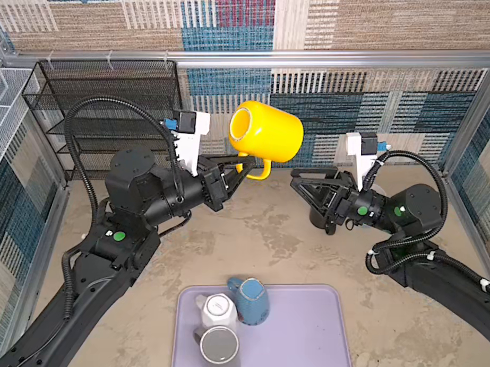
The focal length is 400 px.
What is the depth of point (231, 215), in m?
1.13
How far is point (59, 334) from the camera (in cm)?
44.5
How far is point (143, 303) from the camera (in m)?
0.96
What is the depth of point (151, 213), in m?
0.57
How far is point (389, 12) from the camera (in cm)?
90.5
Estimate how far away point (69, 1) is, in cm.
86.4
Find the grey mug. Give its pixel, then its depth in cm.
(218, 345), 78.0 cm
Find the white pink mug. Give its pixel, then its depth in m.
(218, 308), 0.832 m
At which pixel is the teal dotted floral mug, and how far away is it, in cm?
(250, 296), 85.3 cm
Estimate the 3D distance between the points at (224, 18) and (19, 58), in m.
0.49
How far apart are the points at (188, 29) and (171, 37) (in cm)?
4.4
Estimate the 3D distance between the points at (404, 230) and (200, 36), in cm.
63.9
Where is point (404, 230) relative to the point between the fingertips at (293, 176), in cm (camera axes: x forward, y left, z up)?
-4.7, -16.8, -8.9
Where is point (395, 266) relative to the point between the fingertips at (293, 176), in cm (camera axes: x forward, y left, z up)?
-4.4, -15.6, -14.6
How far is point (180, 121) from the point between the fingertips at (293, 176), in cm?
21.9
